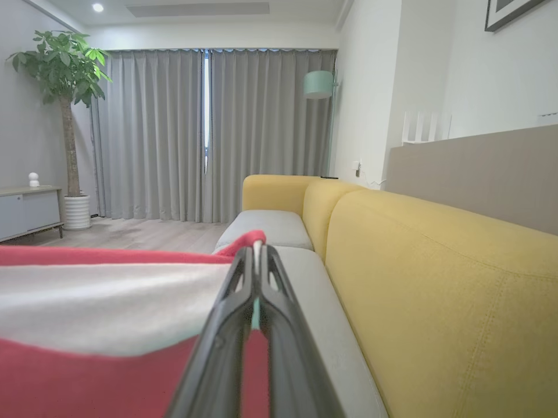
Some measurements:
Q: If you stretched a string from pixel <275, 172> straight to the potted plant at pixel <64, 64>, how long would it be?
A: 233 centimeters
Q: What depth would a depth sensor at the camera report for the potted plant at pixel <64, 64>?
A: 251 centimeters
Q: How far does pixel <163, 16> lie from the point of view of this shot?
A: 312 centimeters
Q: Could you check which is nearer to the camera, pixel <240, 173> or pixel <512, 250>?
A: pixel <512, 250>
